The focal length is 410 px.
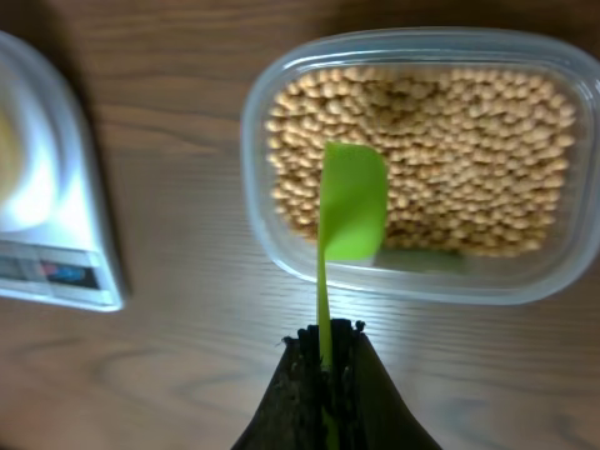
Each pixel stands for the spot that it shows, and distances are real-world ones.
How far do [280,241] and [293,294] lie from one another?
10.4cm

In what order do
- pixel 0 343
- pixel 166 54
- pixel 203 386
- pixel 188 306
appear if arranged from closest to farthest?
1. pixel 166 54
2. pixel 188 306
3. pixel 203 386
4. pixel 0 343

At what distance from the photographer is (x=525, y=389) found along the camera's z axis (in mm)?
278

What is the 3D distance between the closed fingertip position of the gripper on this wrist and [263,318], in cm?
23.4

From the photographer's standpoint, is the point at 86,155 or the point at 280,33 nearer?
the point at 280,33

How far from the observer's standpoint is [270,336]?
328 mm

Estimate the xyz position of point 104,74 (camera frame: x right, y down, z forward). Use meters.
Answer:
(-0.137, -0.106, 0.288)

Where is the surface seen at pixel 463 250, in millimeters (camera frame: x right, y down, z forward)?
(86, 13, 210)

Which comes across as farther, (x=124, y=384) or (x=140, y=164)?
(x=124, y=384)

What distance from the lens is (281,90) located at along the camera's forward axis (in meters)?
0.19

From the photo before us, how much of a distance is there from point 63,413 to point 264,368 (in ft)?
0.88

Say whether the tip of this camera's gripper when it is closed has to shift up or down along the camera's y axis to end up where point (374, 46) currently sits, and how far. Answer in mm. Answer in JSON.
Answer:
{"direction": "up", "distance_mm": 109}

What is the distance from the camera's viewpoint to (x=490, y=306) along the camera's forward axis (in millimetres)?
265

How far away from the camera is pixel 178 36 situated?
0.864 feet

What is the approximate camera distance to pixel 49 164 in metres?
0.28

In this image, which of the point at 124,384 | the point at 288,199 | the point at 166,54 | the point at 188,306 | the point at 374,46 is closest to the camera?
the point at 374,46

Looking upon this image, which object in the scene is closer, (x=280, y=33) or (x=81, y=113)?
(x=280, y=33)

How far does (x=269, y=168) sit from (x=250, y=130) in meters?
0.02

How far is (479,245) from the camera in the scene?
20.8cm

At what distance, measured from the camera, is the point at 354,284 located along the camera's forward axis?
0.21 meters

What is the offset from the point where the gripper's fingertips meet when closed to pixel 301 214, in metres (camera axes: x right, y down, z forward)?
(-0.002, -0.040, 0.121)

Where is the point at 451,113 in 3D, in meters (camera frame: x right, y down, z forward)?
(0.071, -0.053, 0.187)

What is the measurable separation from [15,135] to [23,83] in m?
0.04

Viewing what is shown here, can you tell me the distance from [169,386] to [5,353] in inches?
7.88

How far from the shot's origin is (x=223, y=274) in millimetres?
320

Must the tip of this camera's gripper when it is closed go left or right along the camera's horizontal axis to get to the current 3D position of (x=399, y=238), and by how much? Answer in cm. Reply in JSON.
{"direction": "right", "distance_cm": 5.0}

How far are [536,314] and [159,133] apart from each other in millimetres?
285
